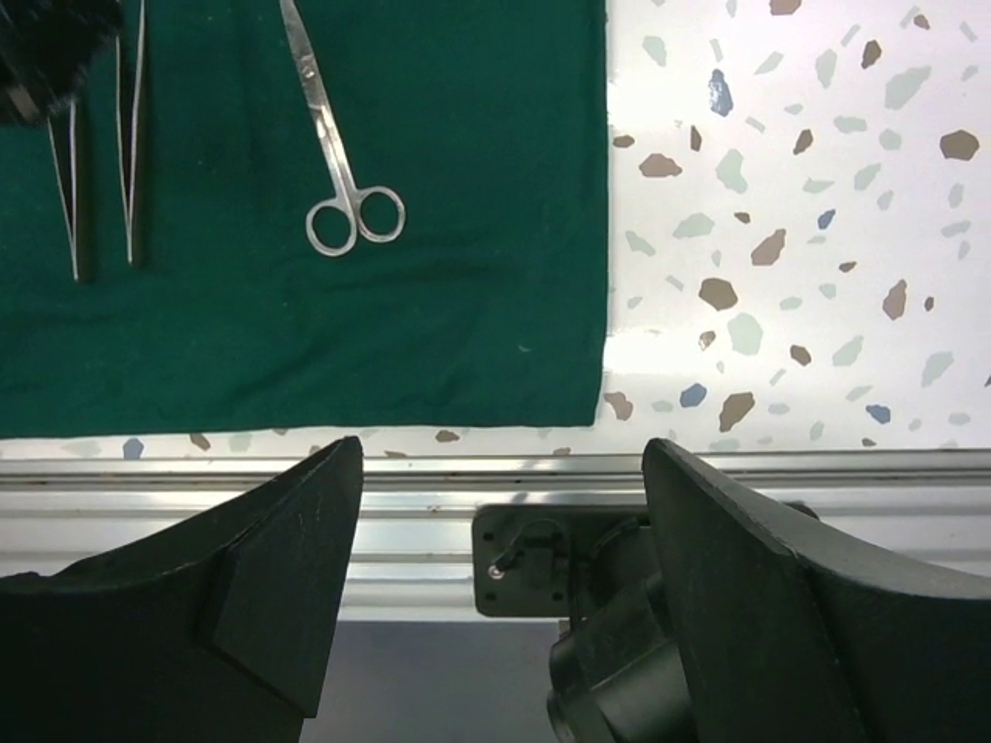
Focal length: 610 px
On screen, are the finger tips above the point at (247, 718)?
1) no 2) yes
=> 2)
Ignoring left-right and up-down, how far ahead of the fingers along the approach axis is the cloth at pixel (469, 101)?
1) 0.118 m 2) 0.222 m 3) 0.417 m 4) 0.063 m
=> 2)
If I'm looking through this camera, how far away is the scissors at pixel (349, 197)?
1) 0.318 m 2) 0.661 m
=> 1)
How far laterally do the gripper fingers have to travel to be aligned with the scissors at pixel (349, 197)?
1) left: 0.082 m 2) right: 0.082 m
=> 1)
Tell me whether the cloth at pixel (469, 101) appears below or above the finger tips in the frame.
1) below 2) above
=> 2)
